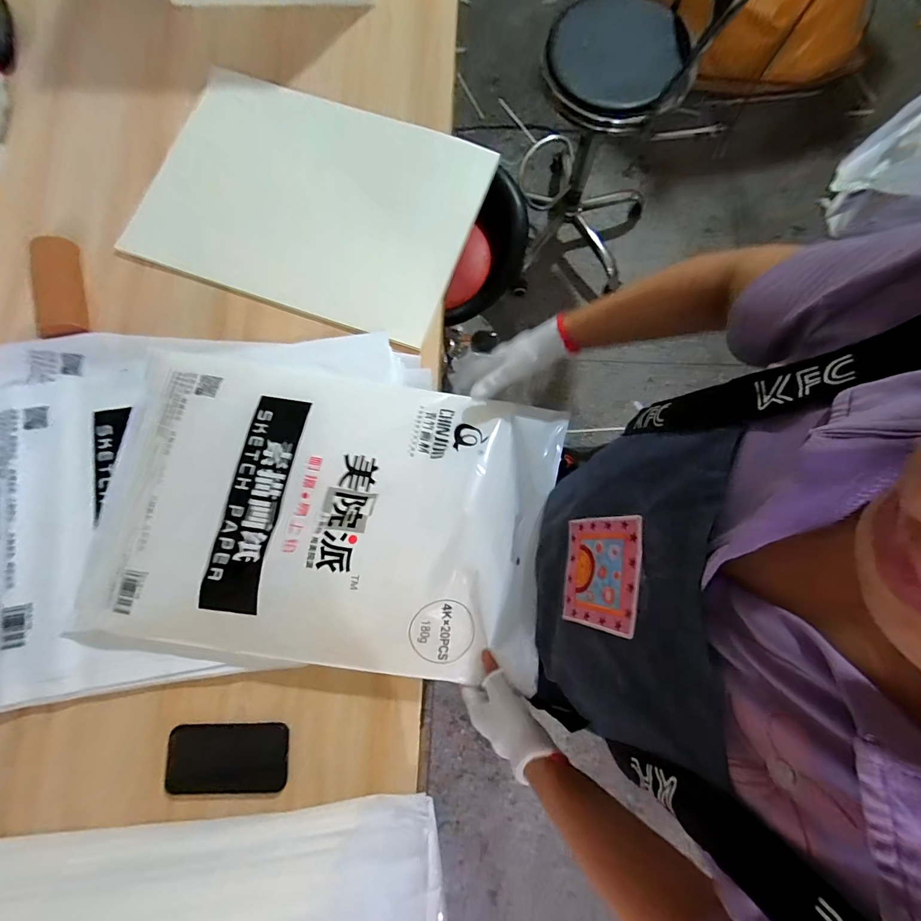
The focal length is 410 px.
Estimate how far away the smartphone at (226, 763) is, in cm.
51.7
